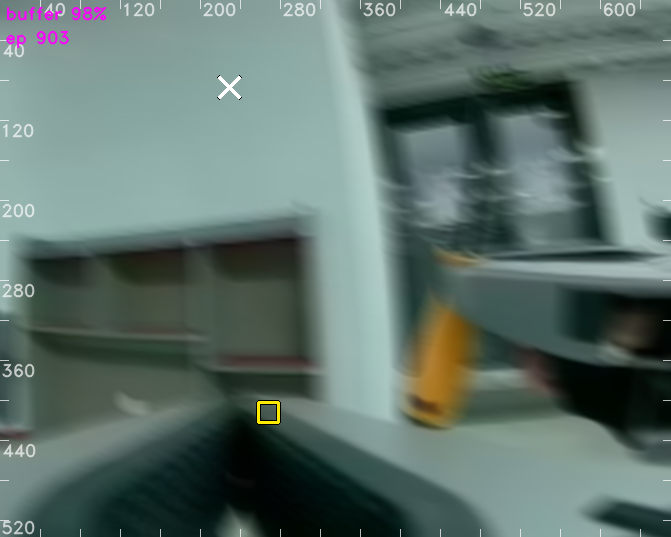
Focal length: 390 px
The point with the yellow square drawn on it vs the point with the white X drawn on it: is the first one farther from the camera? no
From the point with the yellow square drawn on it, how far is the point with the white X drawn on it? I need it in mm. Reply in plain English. It's about 1031 millimetres.
